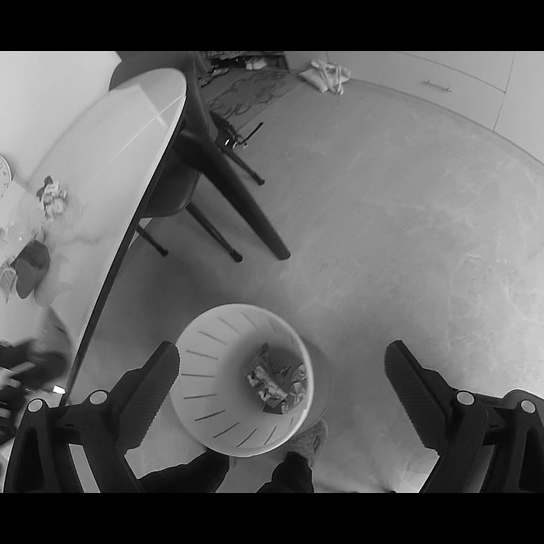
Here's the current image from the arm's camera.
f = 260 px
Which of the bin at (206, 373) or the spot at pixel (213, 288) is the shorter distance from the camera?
the bin at (206, 373)
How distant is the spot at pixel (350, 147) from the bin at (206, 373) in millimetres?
1203 mm
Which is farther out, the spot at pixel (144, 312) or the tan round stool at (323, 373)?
the spot at pixel (144, 312)
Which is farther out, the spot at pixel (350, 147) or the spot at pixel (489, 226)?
the spot at pixel (350, 147)
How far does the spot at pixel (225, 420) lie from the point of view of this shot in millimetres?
442 mm
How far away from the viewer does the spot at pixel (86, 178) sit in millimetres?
354 mm
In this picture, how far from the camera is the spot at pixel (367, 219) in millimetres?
993 mm
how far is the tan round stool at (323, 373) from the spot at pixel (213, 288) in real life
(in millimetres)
590 mm
